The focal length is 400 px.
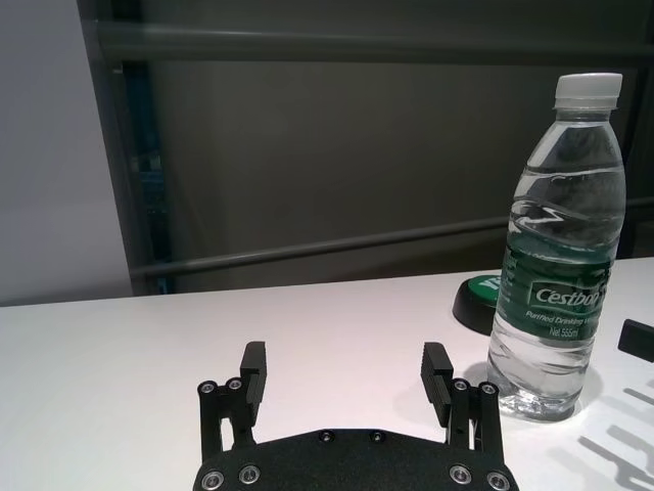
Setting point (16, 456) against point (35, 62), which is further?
point (35, 62)

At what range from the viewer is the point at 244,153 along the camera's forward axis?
86.1cm

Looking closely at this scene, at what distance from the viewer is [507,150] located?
104.9cm

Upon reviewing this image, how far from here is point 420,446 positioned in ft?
0.33

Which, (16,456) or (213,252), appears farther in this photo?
(213,252)

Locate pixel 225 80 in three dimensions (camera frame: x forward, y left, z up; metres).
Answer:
(0.804, 0.198, 0.332)

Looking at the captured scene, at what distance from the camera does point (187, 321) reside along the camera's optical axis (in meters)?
0.43

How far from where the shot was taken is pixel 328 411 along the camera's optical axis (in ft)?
0.97

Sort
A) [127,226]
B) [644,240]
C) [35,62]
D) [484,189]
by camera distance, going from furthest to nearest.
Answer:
1. [644,240]
2. [484,189]
3. [127,226]
4. [35,62]

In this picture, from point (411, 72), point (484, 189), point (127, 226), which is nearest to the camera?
point (127, 226)

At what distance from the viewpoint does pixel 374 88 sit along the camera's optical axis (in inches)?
35.26

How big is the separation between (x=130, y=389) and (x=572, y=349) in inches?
12.93

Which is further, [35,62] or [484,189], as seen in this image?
[484,189]

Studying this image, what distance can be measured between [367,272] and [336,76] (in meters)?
0.49

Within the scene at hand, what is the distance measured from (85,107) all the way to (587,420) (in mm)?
546

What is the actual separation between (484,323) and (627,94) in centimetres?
115.7

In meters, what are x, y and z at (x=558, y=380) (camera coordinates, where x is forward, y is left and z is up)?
(0.261, -0.155, -0.089)

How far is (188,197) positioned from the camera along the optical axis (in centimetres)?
86.2

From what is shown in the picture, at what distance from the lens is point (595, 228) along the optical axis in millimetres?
226

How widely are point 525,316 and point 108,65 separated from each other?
58.5cm

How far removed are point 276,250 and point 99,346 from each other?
45.3 cm

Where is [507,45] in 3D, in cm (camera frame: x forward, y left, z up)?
(77.7, -36.0, 39.0)

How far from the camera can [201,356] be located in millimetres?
368
